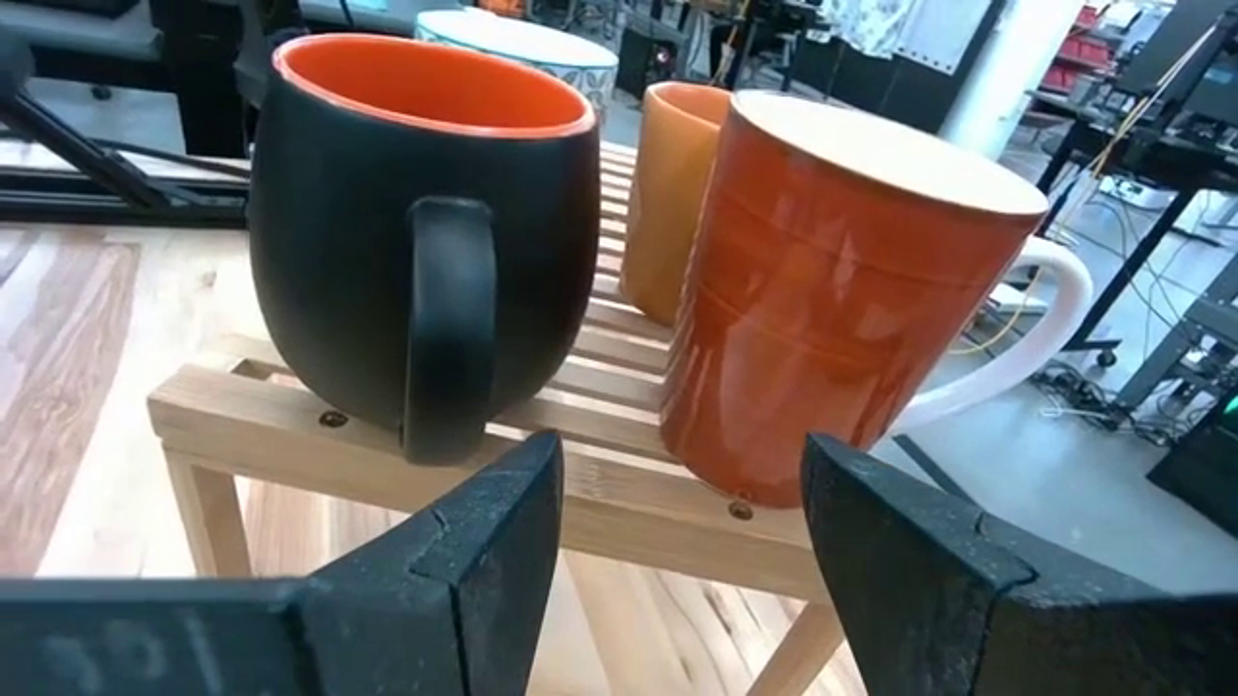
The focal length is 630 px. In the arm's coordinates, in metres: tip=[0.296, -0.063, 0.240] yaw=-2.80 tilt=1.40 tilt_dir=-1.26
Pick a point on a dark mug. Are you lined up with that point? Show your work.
Dark mug: pixel (418, 231)
Where the gripper would land if it went straight down: below the picture
Error right in the picture ≈ -0.062 m
Error up in the picture ≈ 0.054 m
Picture right, in the arm's axes = (cos(yaw), sin(yaw)) = (cos(-2.80), sin(-2.80)) = (-0.942, -0.335)
Picture up, in the arm's axes = (-sin(yaw), cos(yaw)) = (0.335, -0.942)
Move = error right * picture right + error up * picture up = -0.062 * (-0.942, -0.335) + 0.054 * (0.335, -0.942) = (0.076, -0.030) m
Target = tip + move = (0.296, -0.063) + (0.076, -0.030) = (0.372, -0.093) m
Distance to move = sqrt(0.076^2 + (-0.030)^2) = 0.082 m
Lined up (within 0.02 m)? 0.082 >= 0.02, so no
